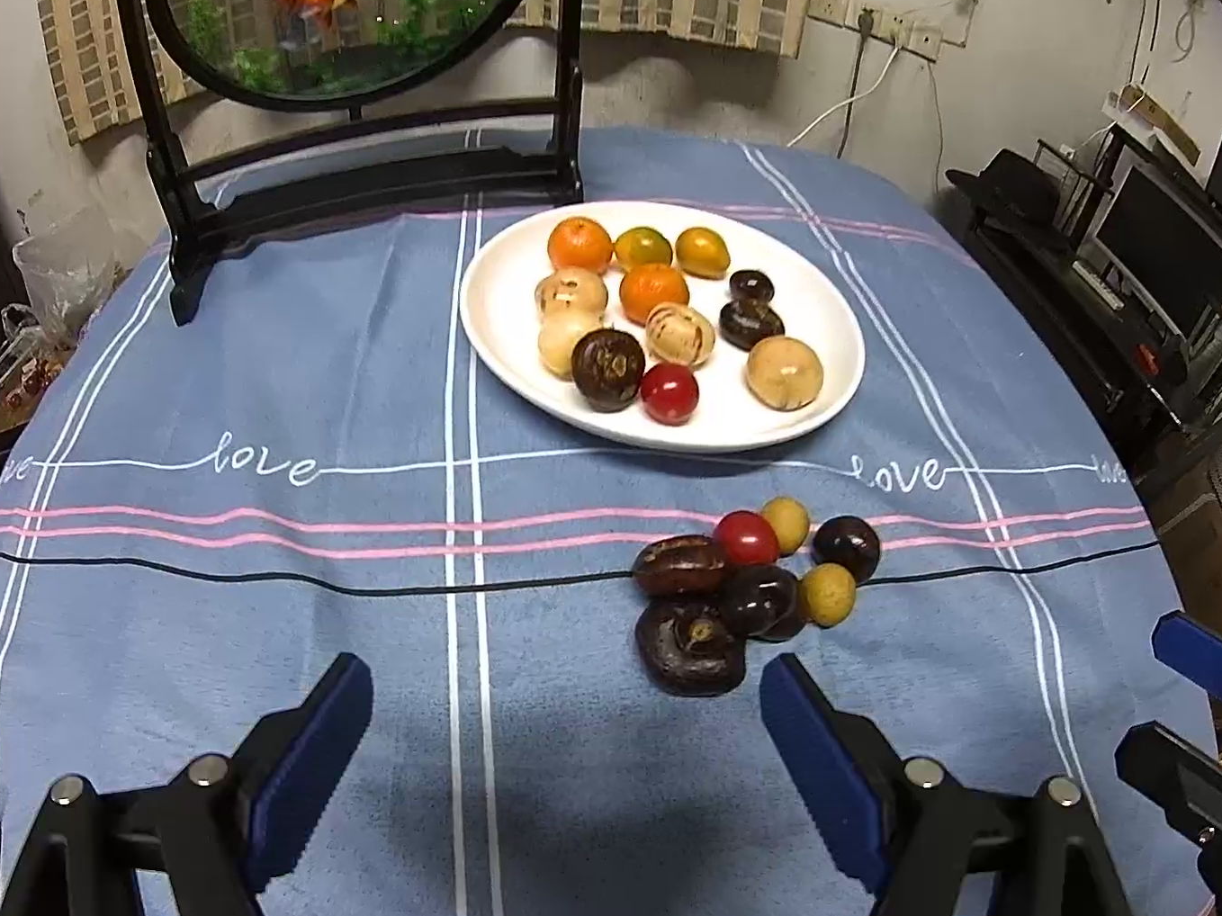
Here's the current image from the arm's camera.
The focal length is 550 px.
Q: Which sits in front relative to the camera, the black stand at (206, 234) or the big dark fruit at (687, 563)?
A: big dark fruit
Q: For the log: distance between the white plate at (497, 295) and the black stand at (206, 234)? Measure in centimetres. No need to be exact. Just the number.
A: 30
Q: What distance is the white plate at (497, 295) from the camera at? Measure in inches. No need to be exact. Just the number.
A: 13
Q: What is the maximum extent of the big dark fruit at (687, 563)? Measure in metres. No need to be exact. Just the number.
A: 0.04
